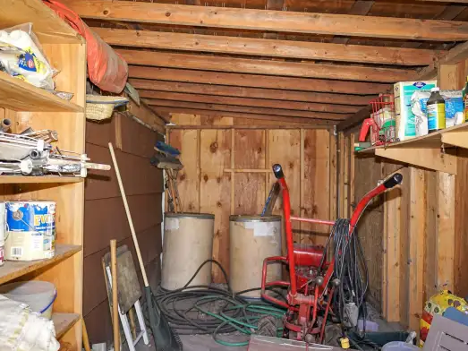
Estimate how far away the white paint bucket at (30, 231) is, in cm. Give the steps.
Opposite edges: (30, 200), (30, 261)
Physical size ≈ 21.4 cm
Size in pixels = 261 - 200 = 61 px
Focal length ≈ 340 px
Depth = focal length × physical size / size in pixels = 340 × 21.4 / 61 = 119.3 cm
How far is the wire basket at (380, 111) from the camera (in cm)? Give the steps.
Opposite edges: (380, 94), (380, 126)
Physical size ≈ 21.8 cm
Size in pixels = 126 - 94 = 32 px
Depth = focal length × physical size / size in pixels = 340 × 21.8 / 32 = 231.6 cm
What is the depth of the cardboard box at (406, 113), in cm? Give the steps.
Opposite edges: (415, 81), (415, 136)
Physical size ≈ 30.6 cm
Size in pixels = 136 - 81 = 55 px
Depth = focal length × physical size / size in pixels = 340 × 30.6 / 55 = 189.2 cm
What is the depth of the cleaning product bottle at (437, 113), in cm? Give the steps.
Opposite edges: (434, 88), (437, 130)
Physical size ≈ 20.2 cm
Size in pixels = √((437 - 434)² + (130 - 88)²) = 42 px
Depth = focal length × physical size / size in pixels = 340 × 20.2 / 42 = 163.5 cm
